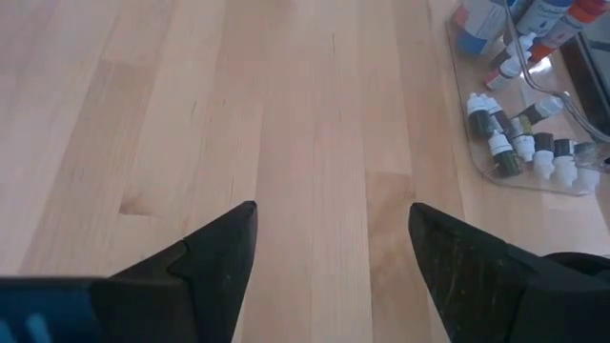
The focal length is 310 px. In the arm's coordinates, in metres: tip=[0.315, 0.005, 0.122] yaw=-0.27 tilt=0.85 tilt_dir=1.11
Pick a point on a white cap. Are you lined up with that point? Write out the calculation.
White cap: at (543, 156)
Going straight down, the gripper lands at: (282, 274)
Gap right in the picture ≈ 0.249 m
Gap up in the picture ≈ 0.115 m
Picture right, in the arm's axes = (cos(yaw), sin(yaw)) = (cos(-0.27), sin(-0.27)) = (0.964, -0.267)
Picture up, in the arm's axes = (-sin(yaw), cos(yaw)) = (0.267, 0.964)
Move = gap right × picture right + gap up × picture up = 0.249 × (0.964, -0.267) + 0.115 × (0.267, 0.964) = (0.271, 0.044) m
New position = tip + move = (0.315, 0.005) + (0.271, 0.044) = (0.586, 0.049) m
Distance to move = √(0.271² + 0.044²) = 0.275 m
Lined up (within 0.02 m)? 0.275 ≥ 0.02, so no
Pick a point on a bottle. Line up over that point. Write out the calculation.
Bottle: at (587, 13)
Going straight down, the gripper lands at: (282, 274)
Gap right in the picture ≈ 0.292 m
Gap up in the picture ≈ 0.251 m
Picture right, in the arm's axes = (cos(yaw), sin(yaw)) = (cos(-0.27), sin(-0.27)) = (0.964, -0.267)
Picture up, in the arm's axes = (-sin(yaw), cos(yaw)) = (0.267, 0.964)
Move = gap right × picture right + gap up × picture up = 0.292 × (0.964, -0.267) + 0.251 × (0.267, 0.964) = (0.349, 0.164) m
New position = tip + move = (0.315, 0.005) + (0.349, 0.164) = (0.664, 0.169) m
Distance to move = √(0.349² + 0.164²) = 0.386 m
Lined up before the move (within 0.02 m)? 0.386 ≥ 0.02, so no
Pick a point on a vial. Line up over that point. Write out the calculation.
Vial: at (502, 152)
Going straight down, the gripper lands at: (282, 274)
Gap right in the picture ≈ 0.201 m
Gap up in the picture ≈ 0.112 m
Picture right, in the arm's axes = (cos(yaw), sin(yaw)) = (cos(-0.27), sin(-0.27)) = (0.964, -0.267)
Picture up, in the arm's axes = (-sin(yaw), cos(yaw)) = (0.267, 0.964)
Move = gap right × picture right + gap up × picture up = 0.201 × (0.964, -0.267) + 0.112 × (0.267, 0.964) = (0.224, 0.054) m
New position = tip + move = (0.315, 0.005) + (0.224, 0.054) = (0.539, 0.059) m
Distance to move = √(0.224² + 0.054²) = 0.230 m
Lined up before the move (within 0.02 m)? 0.230 ≥ 0.02, so no
